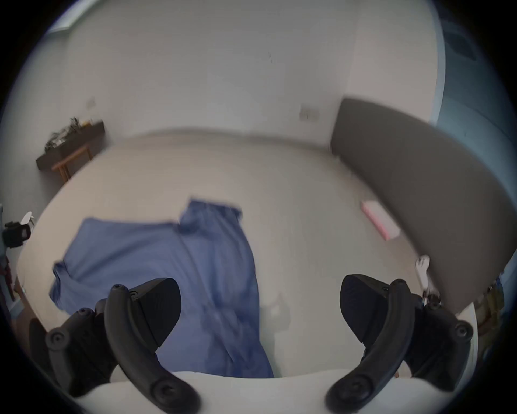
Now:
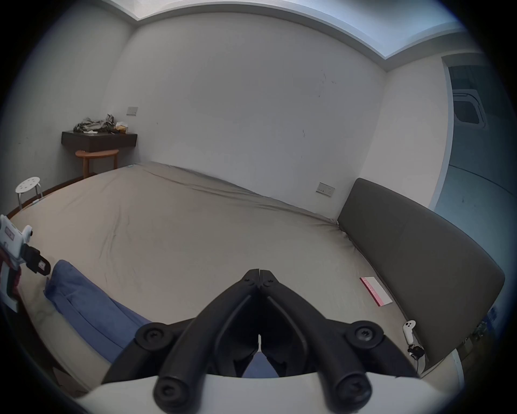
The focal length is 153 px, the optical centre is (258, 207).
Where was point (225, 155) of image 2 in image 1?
[191, 104]
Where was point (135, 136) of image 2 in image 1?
[101, 123]
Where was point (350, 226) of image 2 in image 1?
[344, 149]
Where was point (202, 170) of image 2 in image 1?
[174, 126]
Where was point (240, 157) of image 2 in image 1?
[207, 100]
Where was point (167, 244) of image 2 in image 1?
[135, 207]
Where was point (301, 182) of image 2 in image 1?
[281, 110]
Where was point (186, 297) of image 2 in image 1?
[150, 254]
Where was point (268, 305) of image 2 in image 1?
on the gripper
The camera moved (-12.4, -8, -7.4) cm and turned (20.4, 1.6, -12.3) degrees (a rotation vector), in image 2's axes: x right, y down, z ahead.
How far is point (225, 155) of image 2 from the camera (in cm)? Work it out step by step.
Match in image 1: (191, 104)
Lens distortion: too large to triangulate
Depth by eye: about 126.6 cm
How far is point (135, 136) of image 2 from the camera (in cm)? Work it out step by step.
Match in image 1: (101, 123)
Lens distortion: too large to triangulate
Depth by eye: about 115.4 cm
